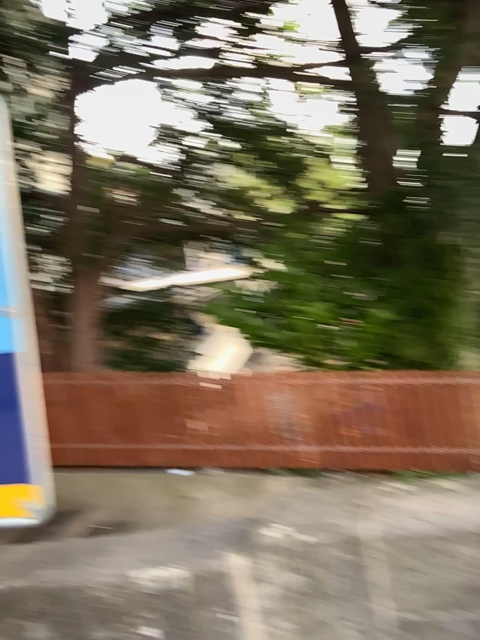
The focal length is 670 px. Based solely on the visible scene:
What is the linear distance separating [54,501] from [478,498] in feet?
4.40

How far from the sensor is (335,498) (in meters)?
2.35

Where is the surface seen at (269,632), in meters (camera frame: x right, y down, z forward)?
(0.10, 1.05, 2.24)

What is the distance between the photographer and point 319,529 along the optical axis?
2204 mm

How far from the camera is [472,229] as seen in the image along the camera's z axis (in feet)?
11.5

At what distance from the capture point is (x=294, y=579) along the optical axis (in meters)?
2.19

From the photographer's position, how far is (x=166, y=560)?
2.35m

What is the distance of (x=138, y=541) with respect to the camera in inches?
101

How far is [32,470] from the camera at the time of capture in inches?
76.2

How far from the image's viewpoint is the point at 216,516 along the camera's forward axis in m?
2.58

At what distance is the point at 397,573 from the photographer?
2090 mm

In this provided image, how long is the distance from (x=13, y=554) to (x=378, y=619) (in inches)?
57.9

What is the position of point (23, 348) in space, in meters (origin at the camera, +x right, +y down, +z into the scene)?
(-0.62, 0.08, 1.90)

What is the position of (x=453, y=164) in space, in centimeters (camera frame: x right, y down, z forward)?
(125, -91, 394)
